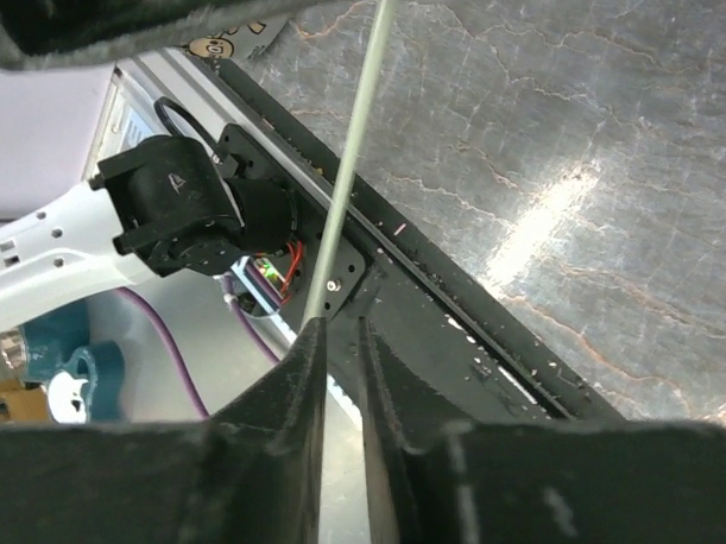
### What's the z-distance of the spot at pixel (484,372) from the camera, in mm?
Close to 348 millimeters.

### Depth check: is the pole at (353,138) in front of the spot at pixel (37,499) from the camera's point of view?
no

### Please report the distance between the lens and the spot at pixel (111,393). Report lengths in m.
Around 0.624 meters.

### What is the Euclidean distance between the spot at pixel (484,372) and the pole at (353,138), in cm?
approx 19.3 centimeters

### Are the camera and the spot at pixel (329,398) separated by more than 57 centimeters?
no

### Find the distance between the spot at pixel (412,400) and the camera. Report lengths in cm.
Around 8.7 centimeters.

